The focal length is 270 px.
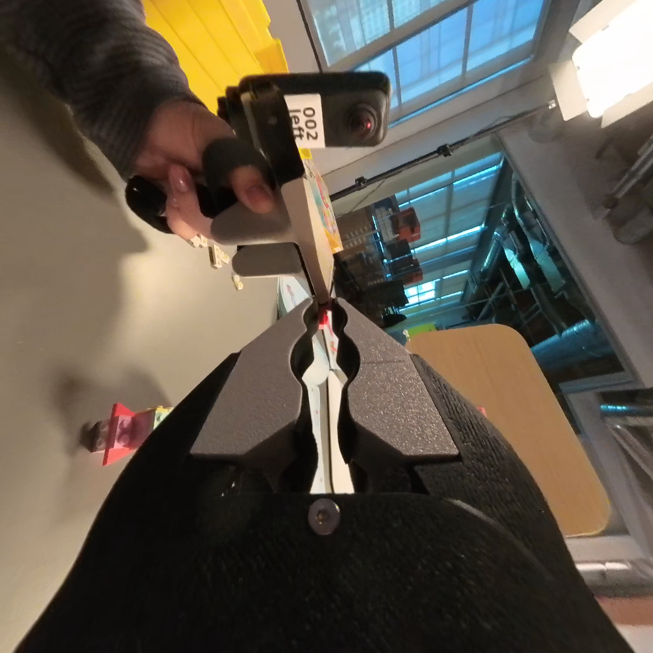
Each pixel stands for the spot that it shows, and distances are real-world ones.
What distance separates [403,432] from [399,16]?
143.23 inches

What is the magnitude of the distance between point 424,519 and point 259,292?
0.345 meters

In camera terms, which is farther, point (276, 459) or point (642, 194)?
point (642, 194)

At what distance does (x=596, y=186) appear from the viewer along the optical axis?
262.1cm

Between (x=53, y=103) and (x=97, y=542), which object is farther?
(x=53, y=103)

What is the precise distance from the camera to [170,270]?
0.231m

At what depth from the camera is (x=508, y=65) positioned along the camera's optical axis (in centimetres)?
286.4

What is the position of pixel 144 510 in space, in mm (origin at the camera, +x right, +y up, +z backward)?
(-36, -37, -55)

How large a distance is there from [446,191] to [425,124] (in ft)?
4.606

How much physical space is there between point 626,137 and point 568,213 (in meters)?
0.720

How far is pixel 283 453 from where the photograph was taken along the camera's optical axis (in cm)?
7.0

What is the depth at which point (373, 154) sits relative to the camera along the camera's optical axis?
3446 millimetres

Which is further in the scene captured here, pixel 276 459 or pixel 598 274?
pixel 598 274

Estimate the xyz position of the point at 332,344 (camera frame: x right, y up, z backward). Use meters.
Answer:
(0.013, -0.041, -0.615)

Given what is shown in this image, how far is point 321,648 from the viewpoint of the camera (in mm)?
37

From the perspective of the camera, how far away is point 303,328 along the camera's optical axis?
109 mm

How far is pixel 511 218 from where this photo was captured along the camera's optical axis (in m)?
4.058
